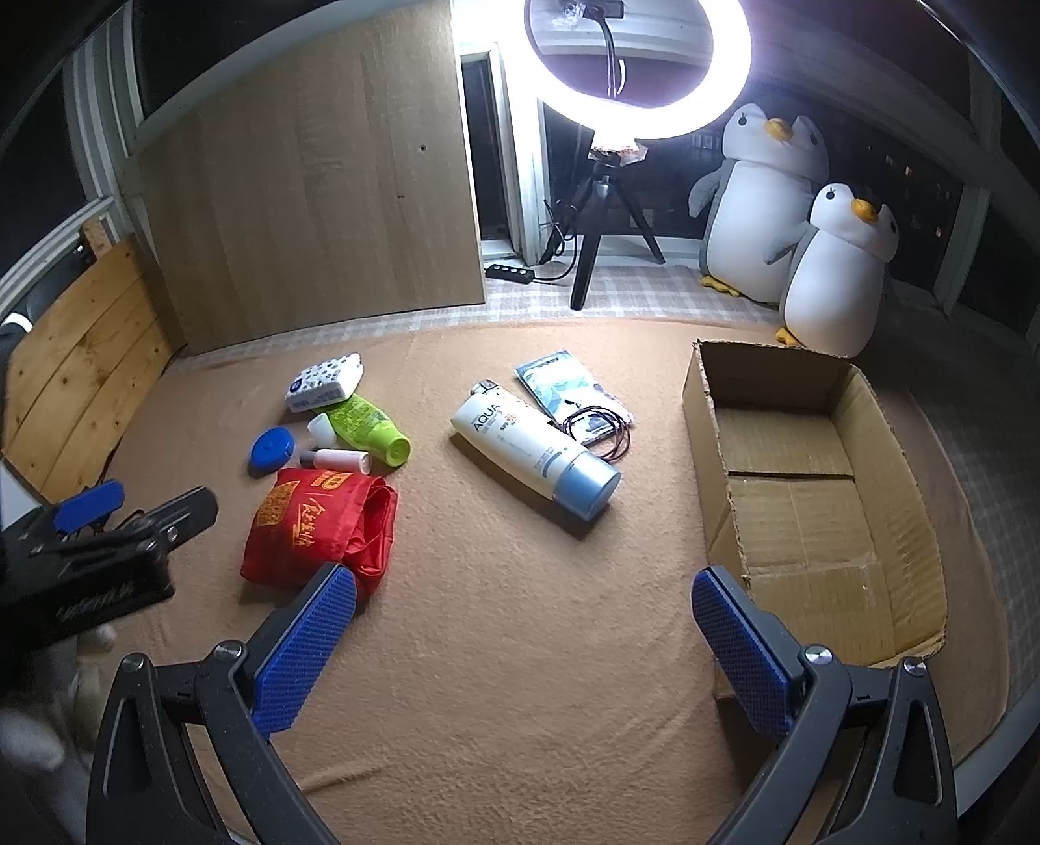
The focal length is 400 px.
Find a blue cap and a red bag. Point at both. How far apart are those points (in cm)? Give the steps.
Blue cap: at (590, 480), depth: about 26.8 cm
Red bag: at (316, 517), depth: about 24.8 cm
Gap in the image plane: about 19.0 cm
Depth gap = 26.8 - 24.8 = 2.0 cm
Straight-line distance = sqrt(gap in the image plane^2 + depth gap^2) = sqrt(19.0^2 + 2.0^2) = 19.1 cm
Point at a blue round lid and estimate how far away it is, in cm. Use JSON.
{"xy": [272, 450], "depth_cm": 34.0}
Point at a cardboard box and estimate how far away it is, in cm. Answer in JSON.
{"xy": [810, 497], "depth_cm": 26.1}
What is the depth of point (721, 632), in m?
0.086
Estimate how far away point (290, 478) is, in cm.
27.6
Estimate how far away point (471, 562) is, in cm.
26.9
